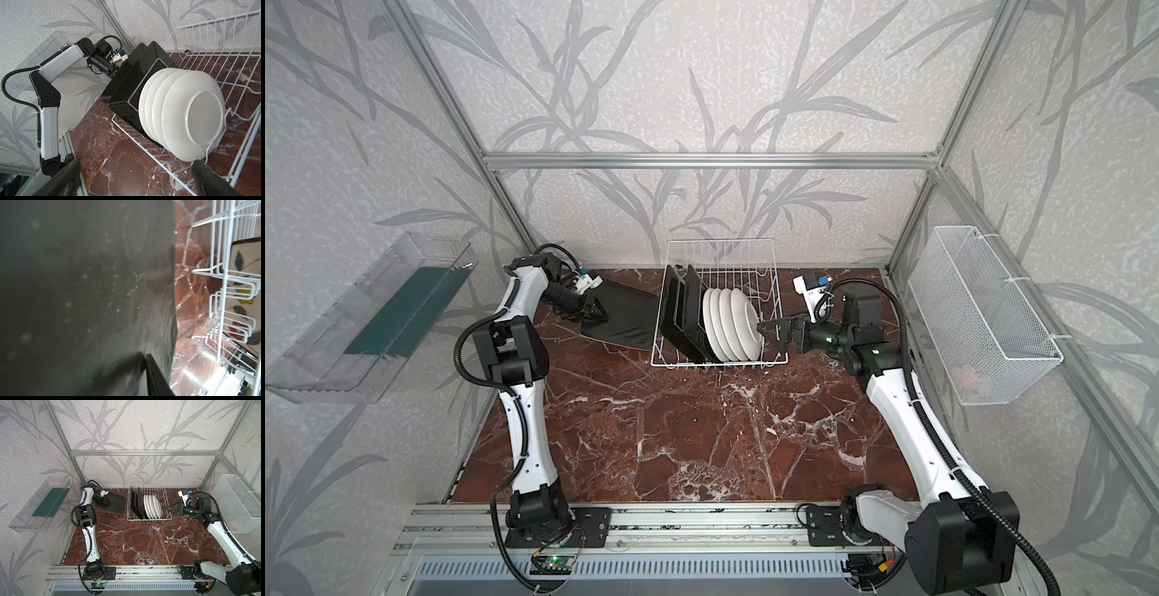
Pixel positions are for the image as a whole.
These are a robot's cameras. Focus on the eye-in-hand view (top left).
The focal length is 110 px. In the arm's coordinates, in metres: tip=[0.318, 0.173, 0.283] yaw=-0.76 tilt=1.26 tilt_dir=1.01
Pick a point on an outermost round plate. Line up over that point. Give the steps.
Outermost round plate: pixel (195, 116)
Going straight down, the gripper lands at: (195, 191)
Gap right in the image ≈ 0.061 m
Gap up in the image ≈ 0.108 m
Image right, in the arm's axes = (cos(yaw), sin(yaw)) = (cos(-0.76), sin(-0.76)) = (0.725, -0.689)
Image up, in the arm's axes = (-sin(yaw), cos(yaw)) = (0.689, 0.725)
Move = gap right × image right + gap up × image up = 0.061 × (0.725, -0.689) + 0.108 × (0.689, 0.725) = (0.119, 0.036) m
Goal = tip + move = (0.318, 0.173) + (0.119, 0.036) = (0.437, 0.209) m
Distance to move = √(0.119² + 0.036²) = 0.124 m
Already lined up (within 0.02 m)? 0.124 ≥ 0.02, so no
